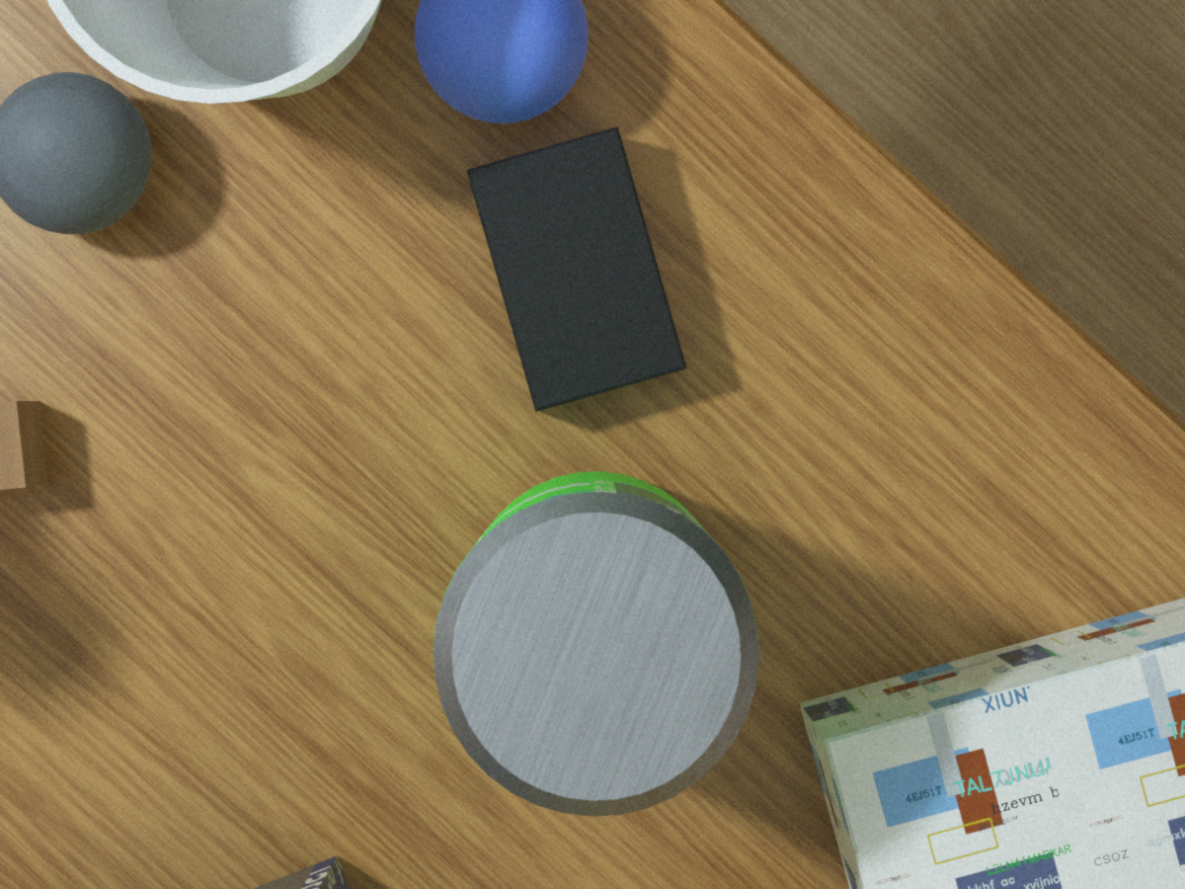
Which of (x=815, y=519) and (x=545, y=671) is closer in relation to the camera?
(x=545, y=671)

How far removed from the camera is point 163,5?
536 mm

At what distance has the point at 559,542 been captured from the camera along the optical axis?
0.42m

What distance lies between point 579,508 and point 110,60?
14.7 cm

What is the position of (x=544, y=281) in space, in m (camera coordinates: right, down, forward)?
(-0.012, -0.040, 0.524)

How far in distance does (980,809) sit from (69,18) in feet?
0.89

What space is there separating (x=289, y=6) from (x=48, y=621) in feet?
0.56

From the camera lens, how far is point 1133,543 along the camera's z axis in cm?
54.6

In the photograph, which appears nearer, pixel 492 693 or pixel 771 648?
pixel 492 693

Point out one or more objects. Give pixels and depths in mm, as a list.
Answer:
- can (595,647): 425 mm
- box (576,269): 524 mm

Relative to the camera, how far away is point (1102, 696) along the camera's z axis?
0.49 m

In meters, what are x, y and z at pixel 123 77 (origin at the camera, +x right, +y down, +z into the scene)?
(-0.103, -0.081, 0.465)

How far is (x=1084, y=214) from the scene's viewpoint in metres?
1.45

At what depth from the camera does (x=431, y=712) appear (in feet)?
1.79

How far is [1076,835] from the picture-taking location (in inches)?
19.21

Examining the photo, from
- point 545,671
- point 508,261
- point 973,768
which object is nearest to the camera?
point 545,671

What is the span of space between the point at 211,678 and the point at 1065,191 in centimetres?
102.4

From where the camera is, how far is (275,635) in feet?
1.79
